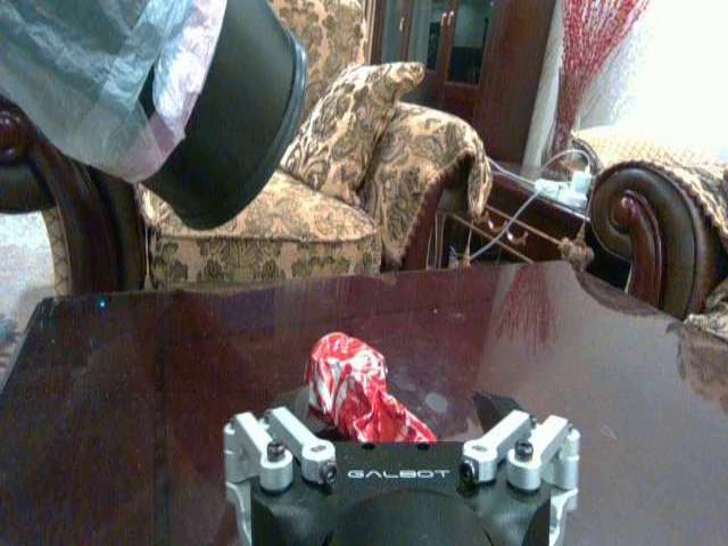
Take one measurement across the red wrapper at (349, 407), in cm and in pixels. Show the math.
Physical size ~ 4.5 cm
Edge pixels: (326, 423), (387, 383)
Apparent size = sqrt((387 - 326)**2 + (423 - 383)**2) = 73 px
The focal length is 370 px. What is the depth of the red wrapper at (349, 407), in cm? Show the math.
Depth = focal length * physical size / apparent size = 370 * 4.5 / 73 = 22.8 cm
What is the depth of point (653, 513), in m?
0.251
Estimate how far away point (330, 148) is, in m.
1.080
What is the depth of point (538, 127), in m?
2.249
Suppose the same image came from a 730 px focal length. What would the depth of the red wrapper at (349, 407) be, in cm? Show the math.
Depth = focal length * physical size / apparent size = 730 * 4.5 / 73 = 45.0 cm
